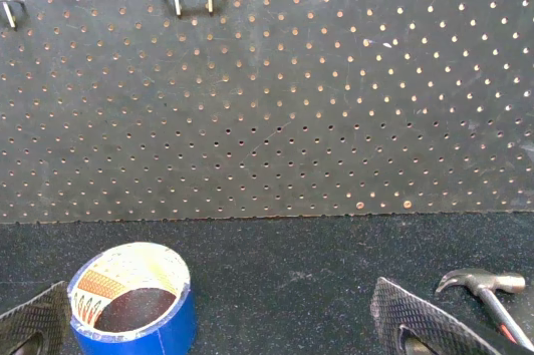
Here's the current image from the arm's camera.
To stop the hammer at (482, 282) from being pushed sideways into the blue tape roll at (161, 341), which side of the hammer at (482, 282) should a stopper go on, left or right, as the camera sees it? left
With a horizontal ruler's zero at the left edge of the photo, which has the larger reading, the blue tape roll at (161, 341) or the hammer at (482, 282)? the hammer
